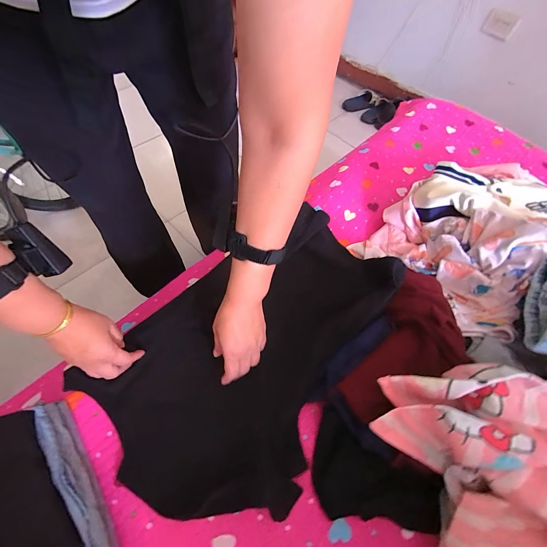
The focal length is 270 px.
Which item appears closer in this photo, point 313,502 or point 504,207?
point 313,502

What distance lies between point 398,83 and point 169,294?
2.022 meters

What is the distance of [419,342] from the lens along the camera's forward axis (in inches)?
17.64

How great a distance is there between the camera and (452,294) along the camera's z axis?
0.543m

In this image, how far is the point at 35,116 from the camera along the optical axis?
1.339 ft

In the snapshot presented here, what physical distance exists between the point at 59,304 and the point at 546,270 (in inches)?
29.31

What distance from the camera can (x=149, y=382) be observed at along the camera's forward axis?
0.451m

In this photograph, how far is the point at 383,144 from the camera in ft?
2.813

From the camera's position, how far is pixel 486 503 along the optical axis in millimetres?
327

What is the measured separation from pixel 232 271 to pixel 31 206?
1199 mm

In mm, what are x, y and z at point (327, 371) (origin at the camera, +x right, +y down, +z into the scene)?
(93, 168, 461)

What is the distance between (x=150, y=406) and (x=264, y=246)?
334 millimetres

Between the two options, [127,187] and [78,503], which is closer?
[78,503]

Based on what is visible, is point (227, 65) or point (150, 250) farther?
point (150, 250)

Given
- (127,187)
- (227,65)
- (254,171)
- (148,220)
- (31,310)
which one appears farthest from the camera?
(148,220)

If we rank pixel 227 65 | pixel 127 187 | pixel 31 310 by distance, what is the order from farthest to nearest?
pixel 127 187, pixel 227 65, pixel 31 310

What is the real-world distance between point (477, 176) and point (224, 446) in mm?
753

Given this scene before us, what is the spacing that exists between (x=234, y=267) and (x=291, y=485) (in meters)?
0.334

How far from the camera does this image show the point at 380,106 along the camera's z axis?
1725 millimetres

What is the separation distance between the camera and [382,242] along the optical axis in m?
0.636

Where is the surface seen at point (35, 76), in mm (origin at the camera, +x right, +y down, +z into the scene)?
(-341, -282, 383)

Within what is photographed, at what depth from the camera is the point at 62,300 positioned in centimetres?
34.8

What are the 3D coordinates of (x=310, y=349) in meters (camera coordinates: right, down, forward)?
(0.067, 0.138, 0.483)
